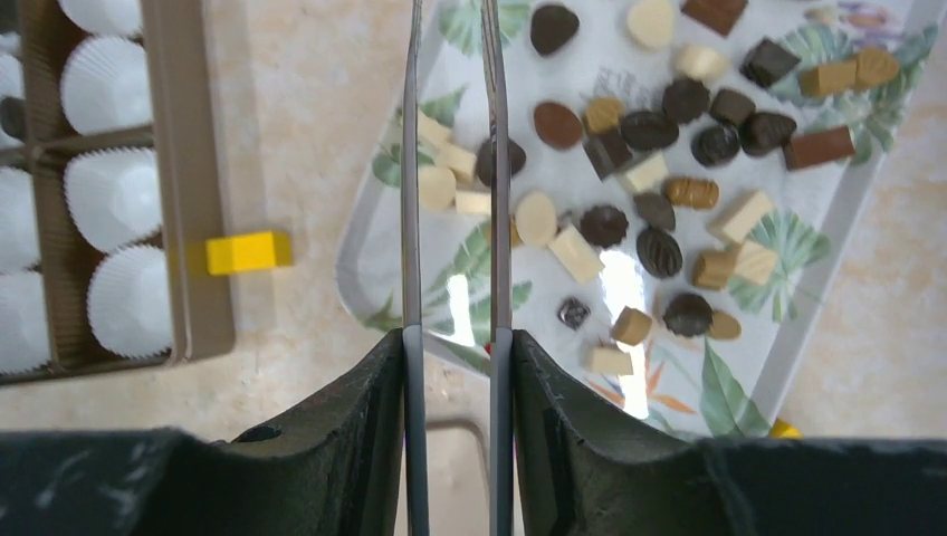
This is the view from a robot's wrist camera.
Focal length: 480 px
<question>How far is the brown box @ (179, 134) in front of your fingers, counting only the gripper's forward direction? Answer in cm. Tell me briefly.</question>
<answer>20.2cm ahead.</answer>
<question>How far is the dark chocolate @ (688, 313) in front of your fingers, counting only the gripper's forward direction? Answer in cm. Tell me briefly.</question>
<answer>9.3cm ahead.</answer>
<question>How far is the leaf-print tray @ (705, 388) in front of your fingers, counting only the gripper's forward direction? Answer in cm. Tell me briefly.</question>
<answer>6.7cm ahead.</answer>
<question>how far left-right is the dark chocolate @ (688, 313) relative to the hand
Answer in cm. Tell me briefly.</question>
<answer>It's 13.8cm right.</answer>
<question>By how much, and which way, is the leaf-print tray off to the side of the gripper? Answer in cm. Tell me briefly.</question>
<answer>My estimate is 15.9cm right.</answer>
